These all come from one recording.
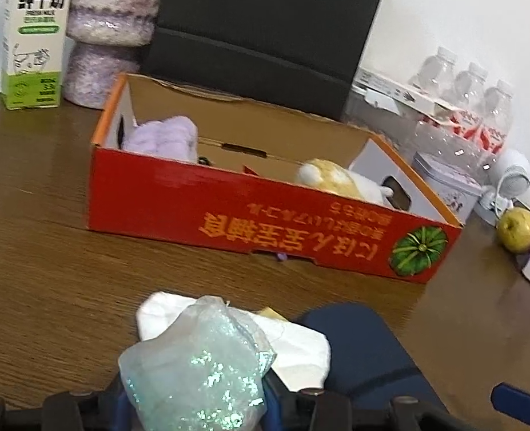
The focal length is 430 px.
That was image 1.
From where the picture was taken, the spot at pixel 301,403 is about 11 cm away.
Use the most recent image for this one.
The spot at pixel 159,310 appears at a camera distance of 24 cm.
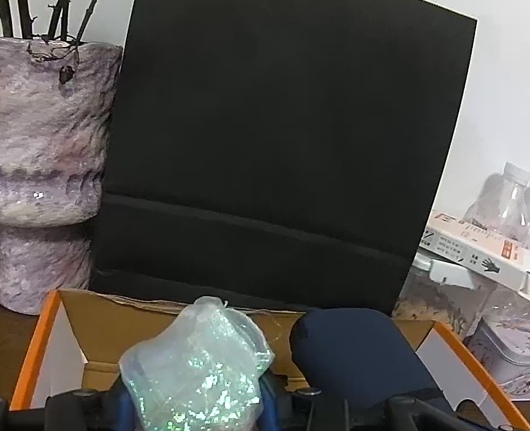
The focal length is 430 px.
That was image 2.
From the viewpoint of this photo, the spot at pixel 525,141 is 44 cm away.
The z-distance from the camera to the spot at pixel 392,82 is 29 cm.
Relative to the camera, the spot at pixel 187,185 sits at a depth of 31 cm.
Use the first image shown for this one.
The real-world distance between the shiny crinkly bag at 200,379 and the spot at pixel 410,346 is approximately 24 cm.
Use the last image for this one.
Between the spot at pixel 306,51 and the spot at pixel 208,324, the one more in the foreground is the spot at pixel 208,324.
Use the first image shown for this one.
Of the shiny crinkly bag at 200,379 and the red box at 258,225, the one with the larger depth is the red box.
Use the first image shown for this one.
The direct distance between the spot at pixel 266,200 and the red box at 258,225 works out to 2 cm.
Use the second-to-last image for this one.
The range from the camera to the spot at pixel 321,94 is 53 cm.
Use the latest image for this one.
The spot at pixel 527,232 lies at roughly 44 cm from the camera.
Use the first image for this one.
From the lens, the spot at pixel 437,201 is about 41 cm away.
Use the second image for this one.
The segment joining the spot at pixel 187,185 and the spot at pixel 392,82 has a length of 17 cm.
